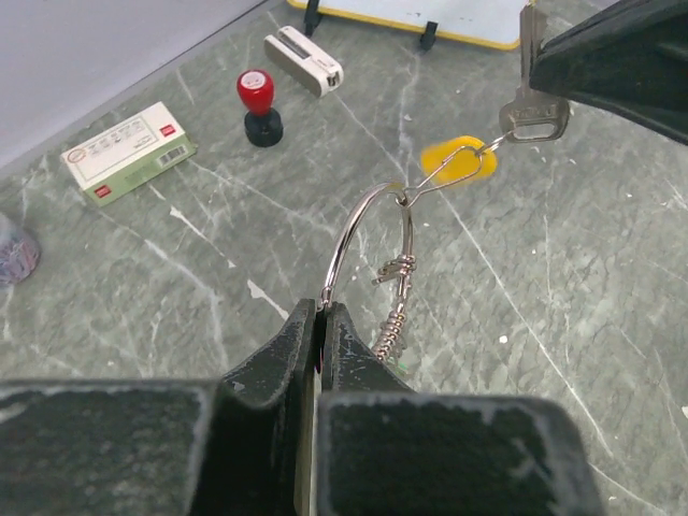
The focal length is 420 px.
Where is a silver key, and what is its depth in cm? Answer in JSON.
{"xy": [532, 113], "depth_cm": 16.1}
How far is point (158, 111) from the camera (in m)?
0.428
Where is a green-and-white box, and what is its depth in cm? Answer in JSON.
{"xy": [130, 151], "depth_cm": 40.8}
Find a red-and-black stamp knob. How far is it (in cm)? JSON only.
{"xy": [259, 108], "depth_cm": 41.3}
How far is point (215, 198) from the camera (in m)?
0.431
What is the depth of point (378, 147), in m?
0.462
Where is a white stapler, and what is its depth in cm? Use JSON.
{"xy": [303, 60], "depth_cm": 47.8}
